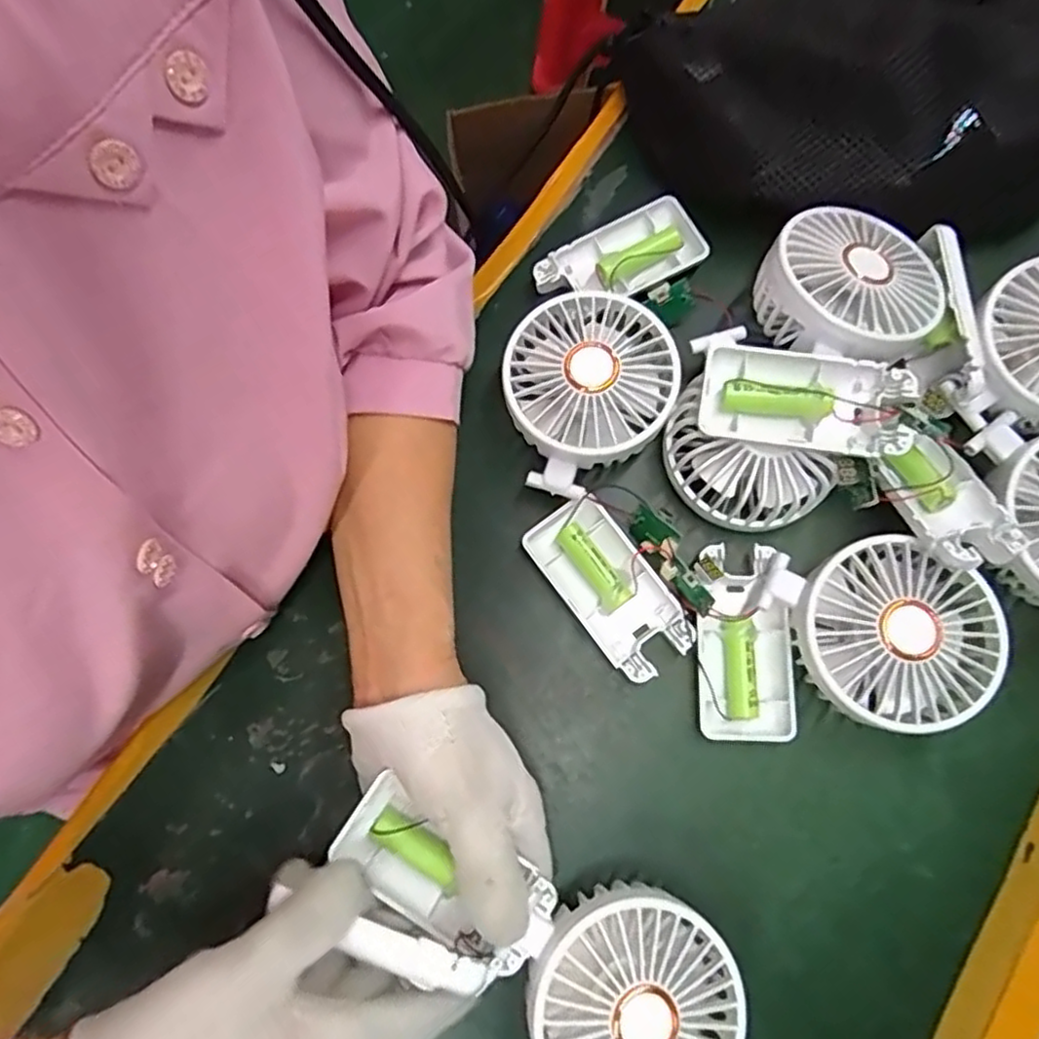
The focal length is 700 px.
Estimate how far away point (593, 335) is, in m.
0.35
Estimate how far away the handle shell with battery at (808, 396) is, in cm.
33.1
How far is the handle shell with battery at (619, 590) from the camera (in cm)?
36.2
